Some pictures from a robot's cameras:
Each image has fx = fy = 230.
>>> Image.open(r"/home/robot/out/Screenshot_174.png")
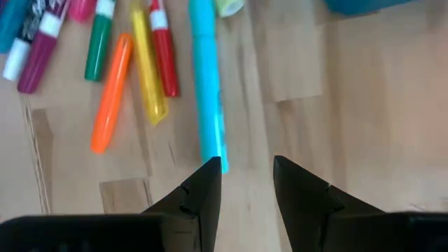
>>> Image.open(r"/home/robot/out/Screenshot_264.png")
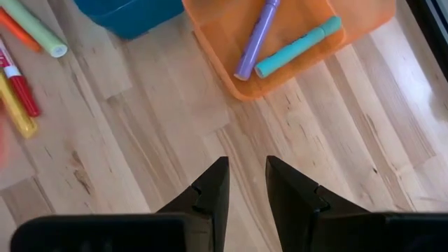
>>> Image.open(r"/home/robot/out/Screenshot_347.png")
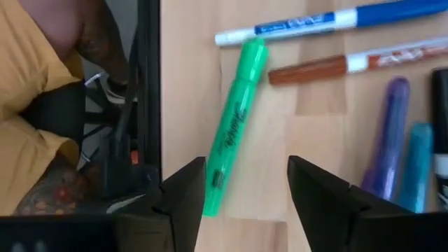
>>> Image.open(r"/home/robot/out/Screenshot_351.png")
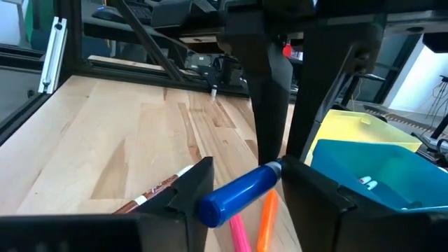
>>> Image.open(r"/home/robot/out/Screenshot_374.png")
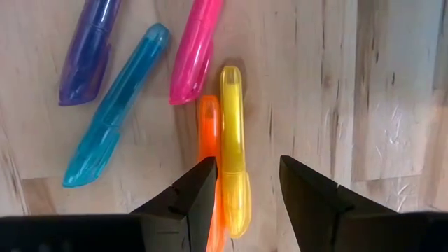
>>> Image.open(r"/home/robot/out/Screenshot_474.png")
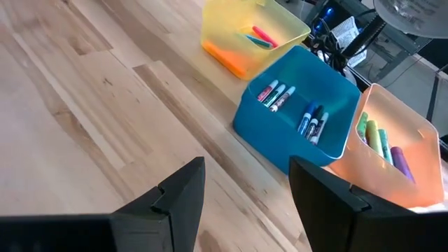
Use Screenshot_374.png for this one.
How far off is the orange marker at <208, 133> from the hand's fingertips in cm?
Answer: 2.5cm
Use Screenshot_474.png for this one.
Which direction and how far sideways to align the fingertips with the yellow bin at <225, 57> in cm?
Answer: 1.5cm left
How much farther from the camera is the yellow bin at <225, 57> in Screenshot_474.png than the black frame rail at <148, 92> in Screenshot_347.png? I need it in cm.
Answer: 17.5cm
